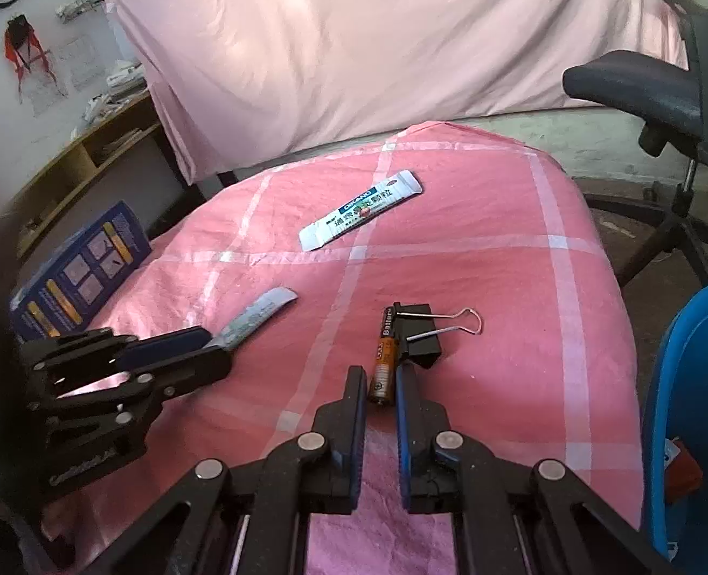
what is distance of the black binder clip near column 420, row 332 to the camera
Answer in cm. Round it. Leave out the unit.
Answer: 12
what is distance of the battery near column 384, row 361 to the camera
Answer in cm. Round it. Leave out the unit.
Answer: 12
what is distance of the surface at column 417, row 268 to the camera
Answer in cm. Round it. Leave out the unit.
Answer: 15
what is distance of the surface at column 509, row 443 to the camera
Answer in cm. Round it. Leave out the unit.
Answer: 8
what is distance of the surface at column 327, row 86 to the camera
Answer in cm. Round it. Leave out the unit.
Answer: 94
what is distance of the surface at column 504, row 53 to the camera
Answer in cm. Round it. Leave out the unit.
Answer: 68
